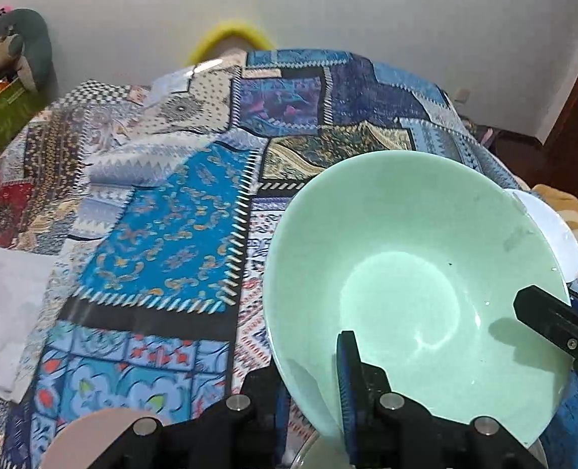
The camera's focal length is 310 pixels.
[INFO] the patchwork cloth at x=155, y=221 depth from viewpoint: 334 millimeters.
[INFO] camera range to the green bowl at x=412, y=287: 150 millimeters.
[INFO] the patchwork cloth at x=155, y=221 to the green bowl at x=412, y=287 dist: 289 millimeters.
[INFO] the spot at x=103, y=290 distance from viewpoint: 269 millimeters.
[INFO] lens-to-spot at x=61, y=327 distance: 233 millimeters.
